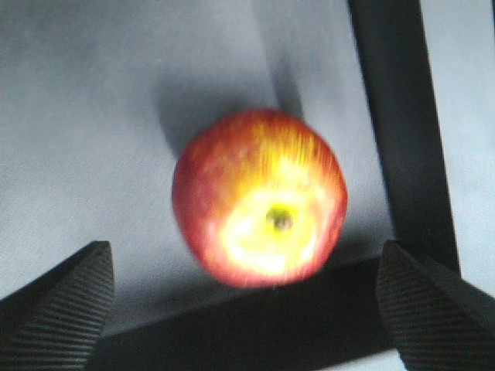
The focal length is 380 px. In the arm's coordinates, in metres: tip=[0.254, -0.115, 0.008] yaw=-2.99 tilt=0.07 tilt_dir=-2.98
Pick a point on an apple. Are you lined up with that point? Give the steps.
Apple: pixel (260, 192)
Going straight down, the gripper lands at: (247, 234)
Error right in the picture ≈ 0.005 m
Error up in the picture ≈ 0.015 m
Picture right, in the arm's axes = (cos(yaw), sin(yaw)) = (cos(-2.99), sin(-2.99)) = (-0.989, -0.151)
Picture up, in the arm's axes = (-sin(yaw), cos(yaw)) = (0.151, -0.989)
Move = error right × picture right + error up × picture up = 0.005 × (-0.989, -0.151) + 0.015 × (0.151, -0.989) = (-0.003, -0.016) m
Target = tip + move = (0.254, -0.115) + (-0.003, -0.016) = (0.251, -0.131) m
Distance to move = √((-0.003)² + (-0.016)²) = 0.016 m
Lined up (within 0.02 m)? 0.016 < 0.02, so yes
